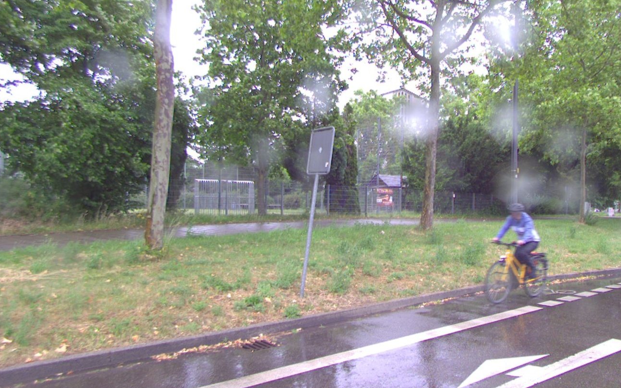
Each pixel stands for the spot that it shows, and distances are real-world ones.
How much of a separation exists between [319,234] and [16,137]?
881 centimetres

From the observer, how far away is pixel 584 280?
10.5 meters

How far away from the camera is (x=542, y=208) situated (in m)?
39.9

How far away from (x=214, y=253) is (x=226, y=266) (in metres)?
1.07

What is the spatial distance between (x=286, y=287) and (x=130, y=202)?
2422 inches

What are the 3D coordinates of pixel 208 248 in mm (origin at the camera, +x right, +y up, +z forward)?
(-2001, -1055, 9663)

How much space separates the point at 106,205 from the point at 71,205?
95cm

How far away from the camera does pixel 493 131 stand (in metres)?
34.8

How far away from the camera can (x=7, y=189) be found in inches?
527

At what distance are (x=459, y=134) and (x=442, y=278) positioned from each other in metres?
22.4

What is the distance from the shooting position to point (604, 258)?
1196 cm

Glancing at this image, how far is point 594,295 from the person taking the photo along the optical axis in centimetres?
802

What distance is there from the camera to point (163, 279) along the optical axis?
7.22 m

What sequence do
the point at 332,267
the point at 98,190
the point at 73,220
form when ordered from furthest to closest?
the point at 98,190
the point at 73,220
the point at 332,267

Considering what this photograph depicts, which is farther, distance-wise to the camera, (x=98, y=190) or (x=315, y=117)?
(x=315, y=117)

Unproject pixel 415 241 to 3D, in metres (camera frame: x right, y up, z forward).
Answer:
(2.80, -1.22, 12.40)

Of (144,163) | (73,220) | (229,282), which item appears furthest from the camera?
(144,163)

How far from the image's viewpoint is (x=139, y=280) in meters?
7.05

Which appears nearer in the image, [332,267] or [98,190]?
[332,267]

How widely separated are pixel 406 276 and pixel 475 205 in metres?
23.5

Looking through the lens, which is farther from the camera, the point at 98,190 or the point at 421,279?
the point at 98,190

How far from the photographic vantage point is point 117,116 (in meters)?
14.7

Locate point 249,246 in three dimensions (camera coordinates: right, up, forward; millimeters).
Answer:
(-1301, -1090, 10426)
